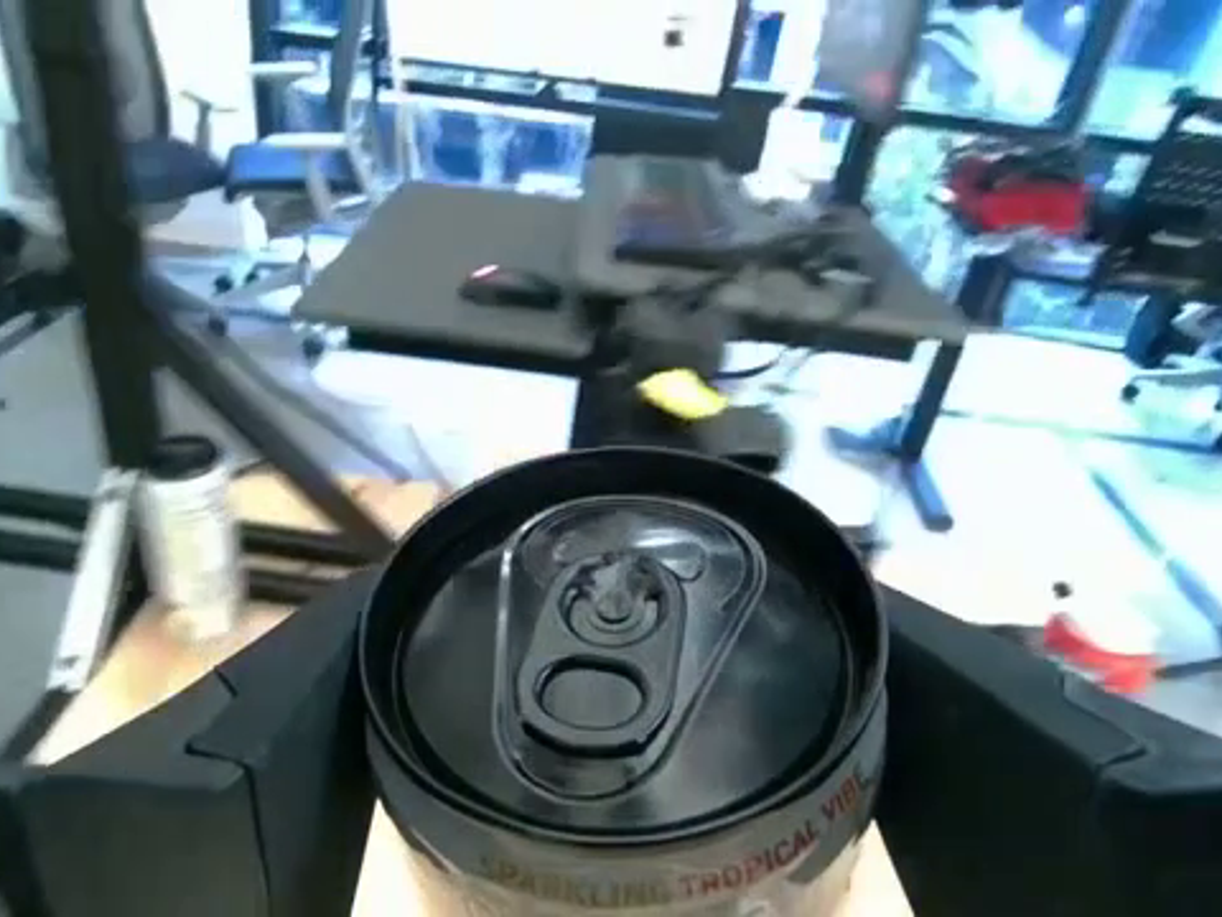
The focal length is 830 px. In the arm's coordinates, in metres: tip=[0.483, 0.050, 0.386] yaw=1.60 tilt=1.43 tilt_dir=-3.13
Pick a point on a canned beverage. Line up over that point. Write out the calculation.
Canned beverage: at (617, 668)
Spot straight below the gripper: (630, 597)
Offset right in the image ≈ -0.005 m
Offset up in the image ≈ -0.022 m
Image right, in the arm's axes = (cos(yaw), sin(yaw)) = (cos(1.60), sin(1.60)) = (-0.029, 1.000)
Image up, in the arm's axes = (-sin(yaw), cos(yaw)) = (-1.000, -0.029)
Move = offset right * image right + offset up * image up = -0.005 * (-0.029, 1.000) + (-0.022) * (-1.000, -0.029) = (0.022, -0.004) m
Goal = tip + move = (0.483, 0.050) + (0.022, -0.004) = (0.505, 0.046) m
Distance to move = sqrt(0.022^2 + (-0.004)^2) = 0.022 m
Lined up before moving (within 0.02 m)? 0.022 >= 0.02, so no
